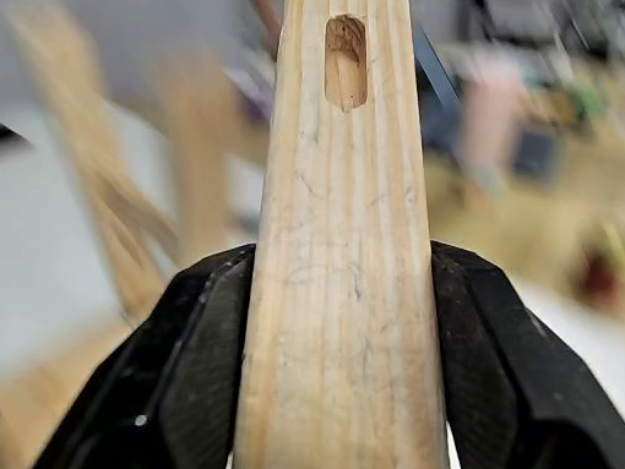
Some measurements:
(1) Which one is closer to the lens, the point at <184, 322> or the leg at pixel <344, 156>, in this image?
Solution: the point at <184, 322>
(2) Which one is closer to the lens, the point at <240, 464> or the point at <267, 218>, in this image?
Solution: the point at <240, 464>
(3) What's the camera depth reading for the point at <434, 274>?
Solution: roughly 8.1 cm
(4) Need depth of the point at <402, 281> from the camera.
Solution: roughly 8.0 cm
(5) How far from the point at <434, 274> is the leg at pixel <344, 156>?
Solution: roughly 3.7 cm
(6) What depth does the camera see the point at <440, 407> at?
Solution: roughly 7.0 cm
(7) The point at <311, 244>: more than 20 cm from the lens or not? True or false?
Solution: false
